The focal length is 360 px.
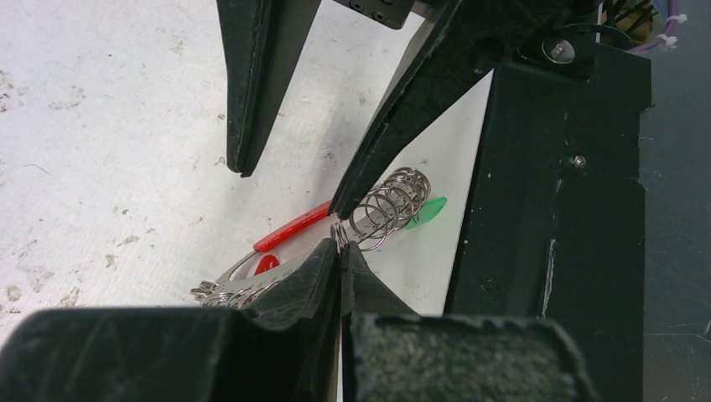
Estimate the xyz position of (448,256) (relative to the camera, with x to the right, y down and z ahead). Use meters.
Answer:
(0.066, 0.036, 0.253)

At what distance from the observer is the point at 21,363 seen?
3.1cm

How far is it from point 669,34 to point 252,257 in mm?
425

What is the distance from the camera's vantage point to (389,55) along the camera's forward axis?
1.006ft

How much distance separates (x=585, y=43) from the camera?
324mm

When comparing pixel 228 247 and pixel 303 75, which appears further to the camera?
pixel 303 75

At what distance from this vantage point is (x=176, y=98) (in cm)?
27.4

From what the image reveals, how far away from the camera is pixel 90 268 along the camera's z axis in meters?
0.228

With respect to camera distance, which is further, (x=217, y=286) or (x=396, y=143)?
(x=217, y=286)

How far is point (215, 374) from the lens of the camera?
0.033 m

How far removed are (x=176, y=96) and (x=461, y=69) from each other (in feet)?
0.810

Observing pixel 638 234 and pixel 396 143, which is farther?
pixel 638 234

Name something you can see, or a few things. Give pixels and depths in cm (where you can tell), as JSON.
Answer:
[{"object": "coils", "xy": [407, 188]}, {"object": "black mounting rail", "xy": [553, 209], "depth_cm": 27.1}]

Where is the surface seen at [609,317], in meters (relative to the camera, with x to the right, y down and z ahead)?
(0.176, 0.077, 0.247)

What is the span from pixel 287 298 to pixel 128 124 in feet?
0.809

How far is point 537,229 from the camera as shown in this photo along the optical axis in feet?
0.869

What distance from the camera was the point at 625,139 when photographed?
29.8cm

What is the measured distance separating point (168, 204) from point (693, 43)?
19.13 inches
